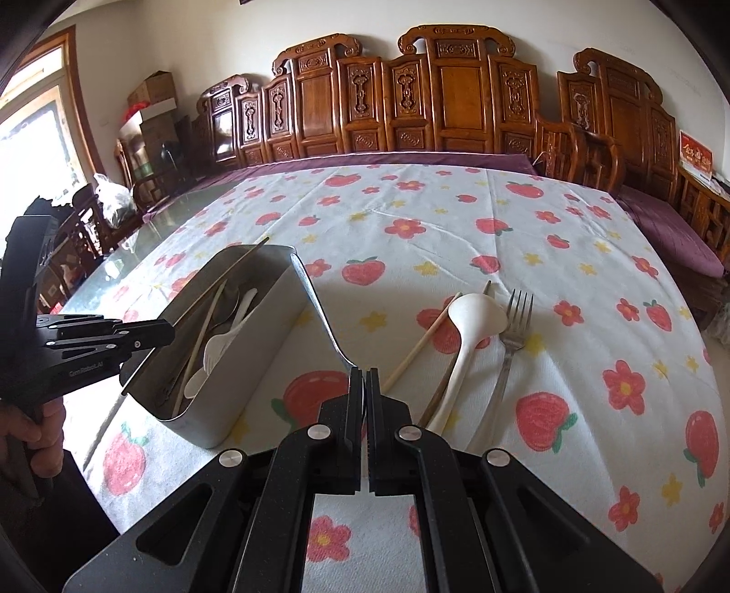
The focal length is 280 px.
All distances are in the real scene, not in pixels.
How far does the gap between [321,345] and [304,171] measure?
1.989 feet

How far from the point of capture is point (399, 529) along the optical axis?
134 millimetres

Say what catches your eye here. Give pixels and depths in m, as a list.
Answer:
- tray [269,329]: 0.236 m
- flowered tablecloth [570,273]: 0.269 m
- carved wooden chairs [456,109]: 0.940 m

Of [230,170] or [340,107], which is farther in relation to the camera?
[230,170]

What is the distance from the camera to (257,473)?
6.8cm

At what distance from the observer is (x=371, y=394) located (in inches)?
4.02

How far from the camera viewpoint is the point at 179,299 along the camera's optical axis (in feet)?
0.844

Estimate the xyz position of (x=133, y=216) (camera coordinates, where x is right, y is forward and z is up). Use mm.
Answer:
(-1516, 1317, 603)

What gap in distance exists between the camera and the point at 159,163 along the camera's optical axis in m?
1.347

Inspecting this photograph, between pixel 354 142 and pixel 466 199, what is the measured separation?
1005 millimetres

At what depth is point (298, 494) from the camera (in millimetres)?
55

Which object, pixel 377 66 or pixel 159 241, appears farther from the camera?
pixel 377 66

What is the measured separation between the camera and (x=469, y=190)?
456 mm

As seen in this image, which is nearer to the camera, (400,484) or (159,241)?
(400,484)

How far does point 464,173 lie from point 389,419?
58.2 centimetres

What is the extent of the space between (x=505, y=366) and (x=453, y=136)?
1167mm

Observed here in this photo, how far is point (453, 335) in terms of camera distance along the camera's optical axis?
23.8 centimetres

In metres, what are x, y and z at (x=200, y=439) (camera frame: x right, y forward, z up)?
(-0.124, 0.172, -0.101)
